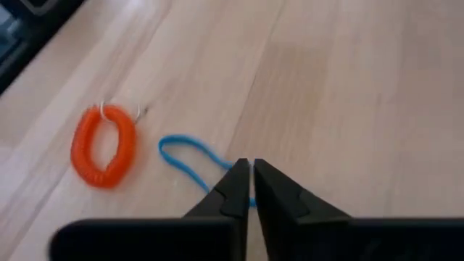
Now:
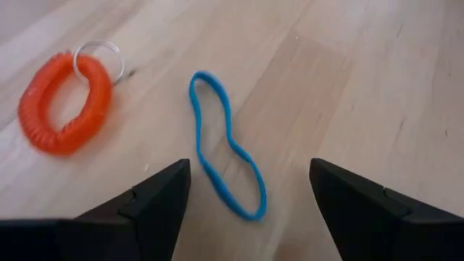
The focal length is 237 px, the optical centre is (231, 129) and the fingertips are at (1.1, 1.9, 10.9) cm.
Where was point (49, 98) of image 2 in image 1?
[89, 143]
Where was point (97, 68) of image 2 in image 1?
[120, 113]
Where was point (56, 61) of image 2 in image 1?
[88, 115]
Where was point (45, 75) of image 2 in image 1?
[82, 128]
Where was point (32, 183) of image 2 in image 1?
[94, 212]
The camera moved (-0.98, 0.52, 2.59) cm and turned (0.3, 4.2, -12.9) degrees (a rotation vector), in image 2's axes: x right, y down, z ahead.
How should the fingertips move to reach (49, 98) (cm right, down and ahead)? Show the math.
In image 1: (89, 143)
Lens distortion: small
With the camera's turn undone = (89, 143) rotated by (-0.3, -4.2, 12.9) degrees = (65, 109)
Shift in x = 65 - 49 = 16 px
Pixels from centre = 65 - 231 = -166 px
Depth = (focal length × move right - pixels from centre × move ahead) / shift = (237 × (-0.98) - (-166) × 2.59) / 16 = (-232.26 - (-429.94)) / 16 = 197.68 / 16 = 12.4 cm
Right of the camera = (x - centre x) × depth / focal length = (49 - 231) × 12.4 / 237 = -9.5 cm
Down from the camera = (y - centre y) × depth / focal length = (98 - 129) × 12.4 / 237 = -1.6 cm
From the fingertips = (right, down, depth) - fingertips = (-9.5, -1.6, 12.4) - (1.1, 1.9, 10.9) = (-10.6, -3.5, 1.5) cm
Between the fingers? no
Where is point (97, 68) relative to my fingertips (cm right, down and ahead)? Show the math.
In image 1: (120, 113)
Lens distortion: small
With the camera's turn undone = (120, 113) rotated by (-0.3, -4.2, 12.9) degrees = (105, 86)
Shift in y = 86 - 68 = 18 px
Pixels from centre = 86 - 129 = -43 px
Depth = (focal length × move down - pixels from centre × move ahead) / shift = (237 × 0.52 - (-43) × 2.59) / 18 = (123.24 - (-111.37)) / 18 = 234.61 / 18 = 13.0 cm
Right of the camera = (x - centre x) × depth / focal length = (97 - 231) × 13.0 / 237 = -7.4 cm
Down from the camera = (y - centre y) × depth / focal length = (68 - 129) × 13.0 / 237 = -3.3 cm
From the fingertips = (right, down, depth) - fingertips = (-7.4, -3.3, 13.0) - (1.1, 1.9, 10.9) = (-8.5, -5.2, 2.1) cm
Between the fingers? no
